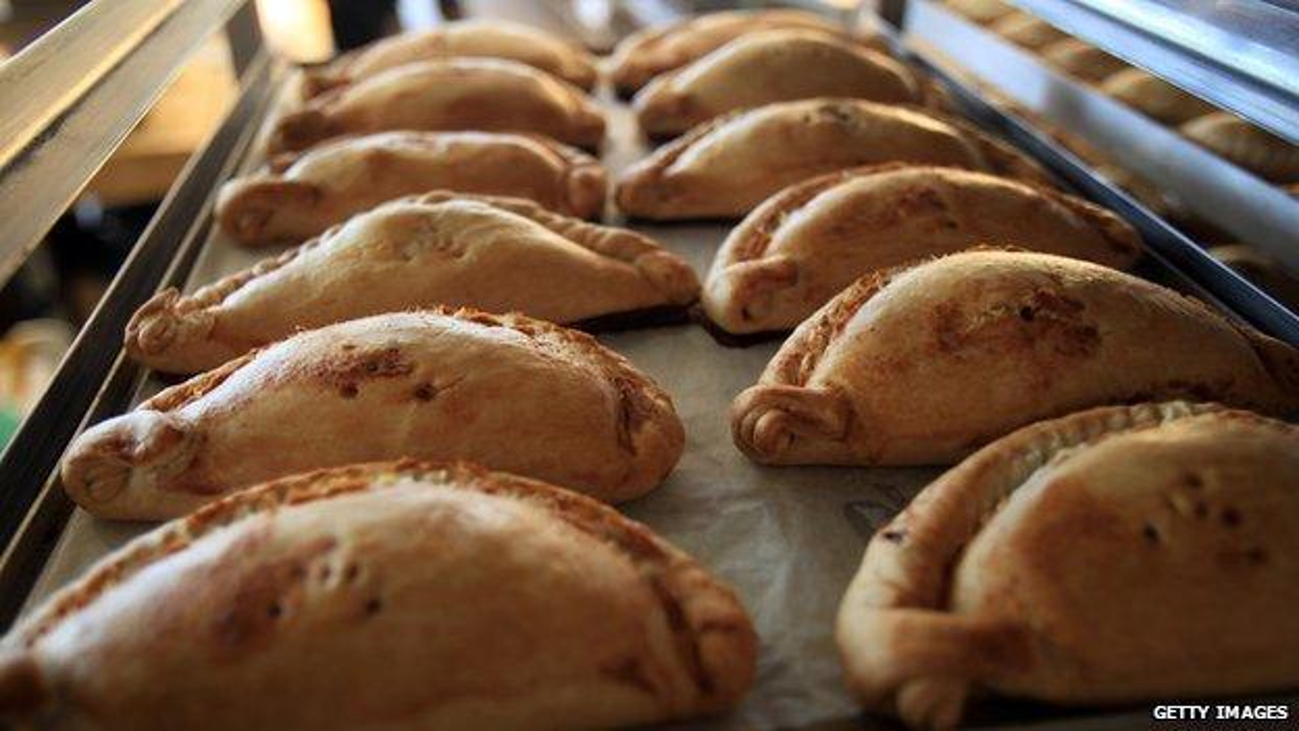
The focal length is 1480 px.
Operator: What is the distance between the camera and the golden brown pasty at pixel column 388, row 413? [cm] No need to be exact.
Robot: 47 centimetres.
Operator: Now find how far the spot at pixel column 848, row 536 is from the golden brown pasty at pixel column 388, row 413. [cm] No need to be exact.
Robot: 15 centimetres.
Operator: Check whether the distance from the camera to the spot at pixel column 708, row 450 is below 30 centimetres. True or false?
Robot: False.
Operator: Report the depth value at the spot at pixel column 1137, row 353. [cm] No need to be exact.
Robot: 50 centimetres.
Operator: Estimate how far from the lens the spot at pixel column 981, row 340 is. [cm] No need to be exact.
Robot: 49 centimetres.
